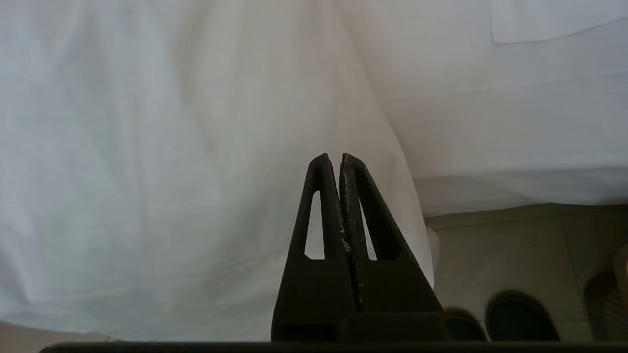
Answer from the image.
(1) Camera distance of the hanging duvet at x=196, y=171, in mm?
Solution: 158 millimeters
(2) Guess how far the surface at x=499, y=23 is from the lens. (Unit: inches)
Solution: 7.7 inches
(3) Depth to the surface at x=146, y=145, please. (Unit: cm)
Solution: 15.5 centimeters
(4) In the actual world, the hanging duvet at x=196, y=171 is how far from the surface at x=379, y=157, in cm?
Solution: 9.5 centimeters
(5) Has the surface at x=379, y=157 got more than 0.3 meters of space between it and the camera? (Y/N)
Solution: N
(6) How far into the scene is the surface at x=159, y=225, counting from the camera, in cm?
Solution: 16.9 centimeters
